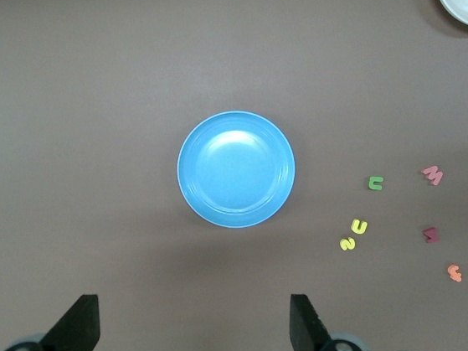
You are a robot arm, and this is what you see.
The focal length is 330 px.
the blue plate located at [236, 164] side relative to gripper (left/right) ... right
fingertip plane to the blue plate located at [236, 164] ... 40.4 centimetres
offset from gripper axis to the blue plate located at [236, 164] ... right by 4.5 centimetres, up by 5.1 centimetres
